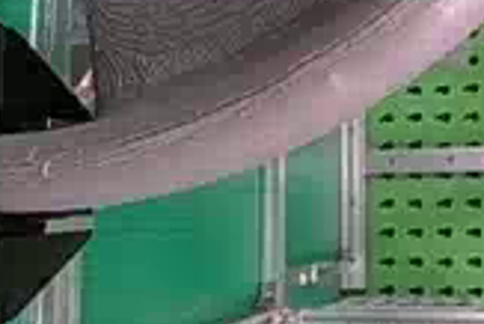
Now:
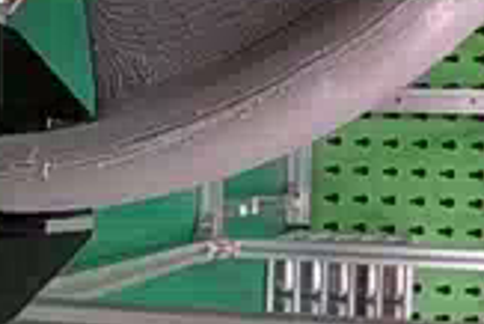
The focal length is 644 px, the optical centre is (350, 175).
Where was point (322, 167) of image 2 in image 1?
[376, 231]
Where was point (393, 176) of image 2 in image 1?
[448, 237]
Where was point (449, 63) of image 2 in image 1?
out of view
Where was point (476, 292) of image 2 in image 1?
out of view
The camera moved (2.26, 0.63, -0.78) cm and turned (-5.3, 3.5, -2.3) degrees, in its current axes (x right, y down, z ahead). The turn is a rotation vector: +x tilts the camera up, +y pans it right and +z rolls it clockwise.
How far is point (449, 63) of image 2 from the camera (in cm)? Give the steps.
In image 1: out of view, so can't triangulate
Depth ≈ 111.2 cm
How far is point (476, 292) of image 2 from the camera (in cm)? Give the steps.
In image 1: out of view, so can't triangulate
Depth ≈ 109.5 cm
